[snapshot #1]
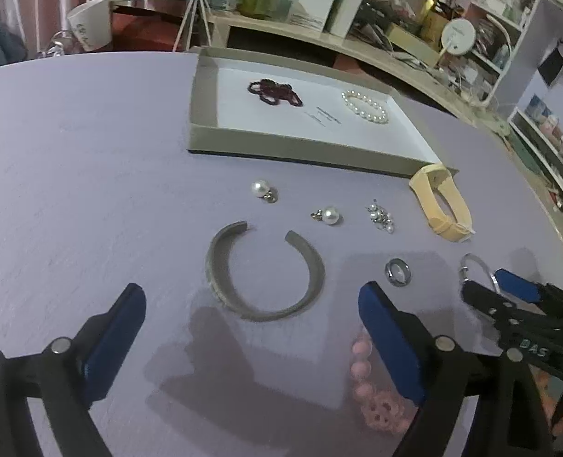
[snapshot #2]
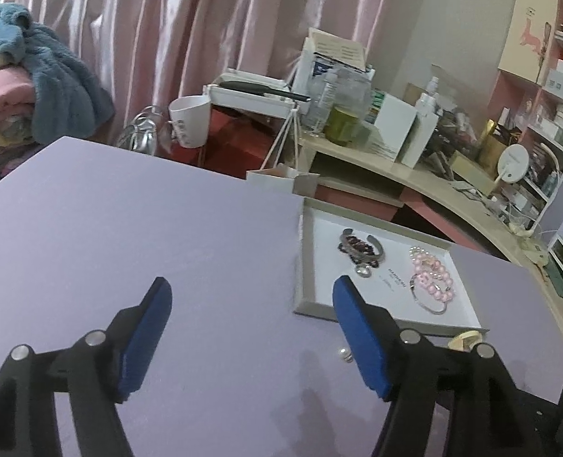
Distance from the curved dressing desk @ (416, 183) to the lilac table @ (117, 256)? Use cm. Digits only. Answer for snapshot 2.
78.5

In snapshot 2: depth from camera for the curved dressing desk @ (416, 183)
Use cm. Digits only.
77.0

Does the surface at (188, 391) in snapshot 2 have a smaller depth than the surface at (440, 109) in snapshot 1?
yep

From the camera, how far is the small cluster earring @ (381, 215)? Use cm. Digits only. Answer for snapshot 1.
22.8

